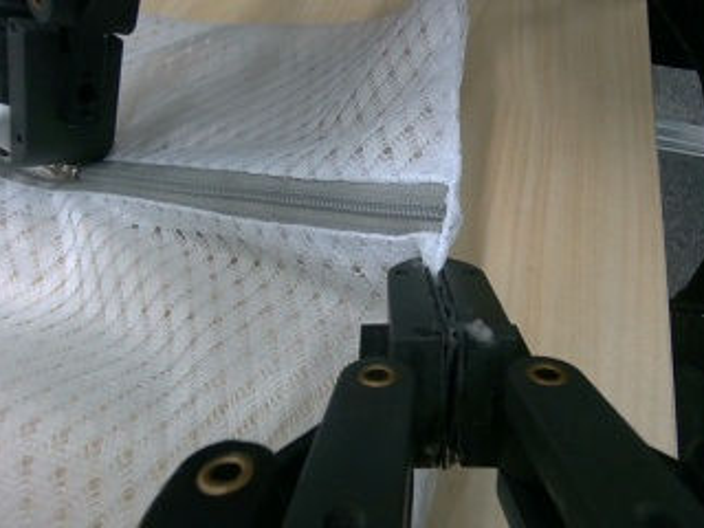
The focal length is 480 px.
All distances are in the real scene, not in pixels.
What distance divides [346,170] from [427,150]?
0.027 meters

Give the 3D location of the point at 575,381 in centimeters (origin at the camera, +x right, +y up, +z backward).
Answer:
(3.2, -1.7, -6.5)

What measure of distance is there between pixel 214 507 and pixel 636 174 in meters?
0.157

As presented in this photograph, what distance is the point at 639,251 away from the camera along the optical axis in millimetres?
136

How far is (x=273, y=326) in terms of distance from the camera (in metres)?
0.130

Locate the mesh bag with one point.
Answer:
(150, 364)

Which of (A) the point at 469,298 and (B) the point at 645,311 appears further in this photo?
(B) the point at 645,311

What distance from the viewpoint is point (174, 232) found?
15.3 cm

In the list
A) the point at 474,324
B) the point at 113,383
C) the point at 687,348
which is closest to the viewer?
the point at 474,324

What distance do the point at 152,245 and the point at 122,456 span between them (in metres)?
0.061

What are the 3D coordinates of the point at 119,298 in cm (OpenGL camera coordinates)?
(-6.6, -1.0, -14.2)

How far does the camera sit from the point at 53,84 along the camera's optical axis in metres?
0.140

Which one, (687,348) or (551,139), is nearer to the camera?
(551,139)

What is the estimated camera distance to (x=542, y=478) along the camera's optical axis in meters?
0.056

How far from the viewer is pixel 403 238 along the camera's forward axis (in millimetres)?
126

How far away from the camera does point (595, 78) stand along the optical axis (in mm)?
176

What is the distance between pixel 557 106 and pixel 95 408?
0.577 feet

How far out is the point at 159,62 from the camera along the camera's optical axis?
20.1cm
